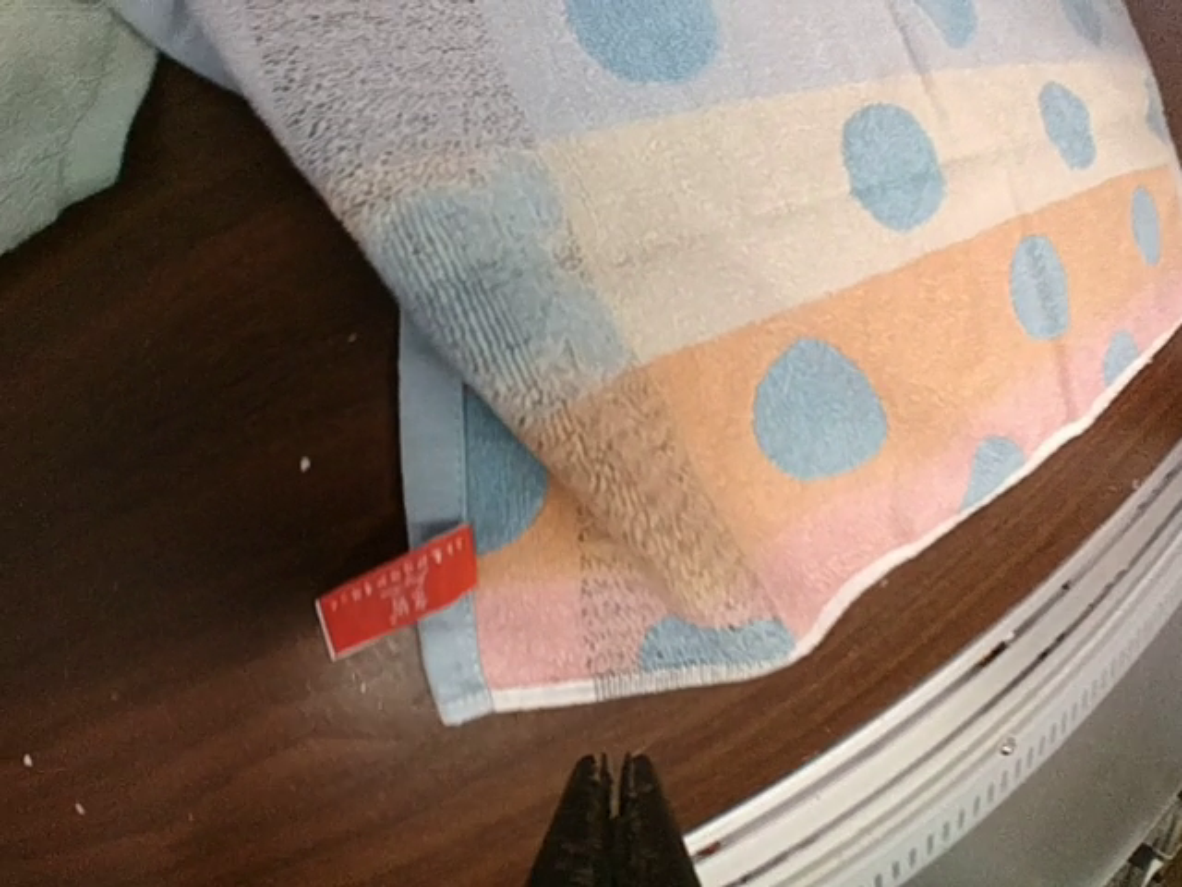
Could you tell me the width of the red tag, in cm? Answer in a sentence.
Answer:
I'd estimate 1.5 centimetres.
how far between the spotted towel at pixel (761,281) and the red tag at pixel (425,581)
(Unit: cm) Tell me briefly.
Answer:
Approximately 12.0 centimetres.
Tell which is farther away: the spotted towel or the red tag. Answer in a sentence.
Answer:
The spotted towel is further away.
